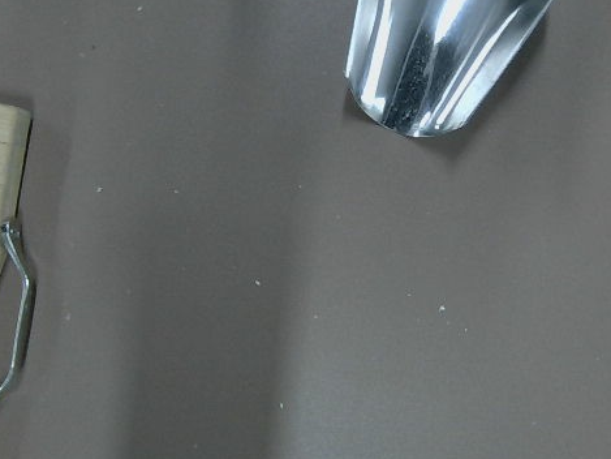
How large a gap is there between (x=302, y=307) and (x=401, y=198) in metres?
0.082

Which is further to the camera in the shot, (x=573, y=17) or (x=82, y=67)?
(x=82, y=67)

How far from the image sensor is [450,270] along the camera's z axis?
0.331 metres

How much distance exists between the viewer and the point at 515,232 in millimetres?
327

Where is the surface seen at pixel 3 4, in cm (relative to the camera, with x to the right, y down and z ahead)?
(-17.1, -12.7, 35.2)

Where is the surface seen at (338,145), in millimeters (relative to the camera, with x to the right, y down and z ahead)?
(18, -47, 336)

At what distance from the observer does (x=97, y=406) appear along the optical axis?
1.148 feet

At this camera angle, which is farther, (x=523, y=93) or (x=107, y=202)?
(x=107, y=202)

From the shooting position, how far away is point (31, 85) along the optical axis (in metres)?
0.351

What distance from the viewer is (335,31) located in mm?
336

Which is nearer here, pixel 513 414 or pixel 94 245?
pixel 513 414

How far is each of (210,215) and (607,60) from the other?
9.29 inches

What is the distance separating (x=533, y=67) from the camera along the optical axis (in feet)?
1.067

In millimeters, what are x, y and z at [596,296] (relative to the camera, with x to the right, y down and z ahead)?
(160, 37, 323)

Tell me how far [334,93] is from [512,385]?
190mm

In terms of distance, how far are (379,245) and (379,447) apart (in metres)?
0.113

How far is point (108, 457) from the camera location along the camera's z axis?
1.147 feet

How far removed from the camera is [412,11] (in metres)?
0.308

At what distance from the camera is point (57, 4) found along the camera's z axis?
0.350 metres

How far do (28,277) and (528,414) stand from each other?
290mm

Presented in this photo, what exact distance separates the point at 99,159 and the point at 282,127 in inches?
4.12
